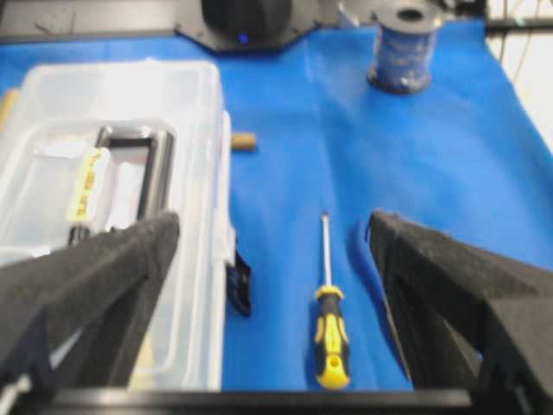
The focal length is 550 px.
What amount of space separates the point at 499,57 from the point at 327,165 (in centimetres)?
31.5

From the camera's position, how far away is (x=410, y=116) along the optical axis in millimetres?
623

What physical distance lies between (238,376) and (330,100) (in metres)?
0.35

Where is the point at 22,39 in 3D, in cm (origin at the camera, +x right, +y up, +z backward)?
(-33.3, 22.4, -74.5)

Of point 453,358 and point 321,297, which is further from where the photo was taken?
point 321,297

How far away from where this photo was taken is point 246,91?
25.94 inches

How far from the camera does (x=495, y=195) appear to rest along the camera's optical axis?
1.766ft

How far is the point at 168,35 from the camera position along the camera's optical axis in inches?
29.23

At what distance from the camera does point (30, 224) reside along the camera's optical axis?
0.37 metres

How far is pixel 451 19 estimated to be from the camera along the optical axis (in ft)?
2.47

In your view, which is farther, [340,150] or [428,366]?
[340,150]

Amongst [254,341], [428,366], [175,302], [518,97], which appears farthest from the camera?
[518,97]

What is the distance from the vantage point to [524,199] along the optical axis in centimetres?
53.4

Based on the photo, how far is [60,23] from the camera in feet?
2.54

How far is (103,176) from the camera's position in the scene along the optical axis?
373mm

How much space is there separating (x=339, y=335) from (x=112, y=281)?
32.7cm

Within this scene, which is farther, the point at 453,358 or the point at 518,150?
the point at 518,150

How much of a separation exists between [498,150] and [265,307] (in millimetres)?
311

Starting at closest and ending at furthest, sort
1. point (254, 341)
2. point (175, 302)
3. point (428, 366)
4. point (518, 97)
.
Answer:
point (428, 366) → point (175, 302) → point (254, 341) → point (518, 97)

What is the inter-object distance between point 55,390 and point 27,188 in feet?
1.07

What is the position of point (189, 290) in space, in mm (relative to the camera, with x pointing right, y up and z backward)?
(-45, -50, -320)

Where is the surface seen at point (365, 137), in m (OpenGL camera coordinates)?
(0.108, 0.072, -0.600)
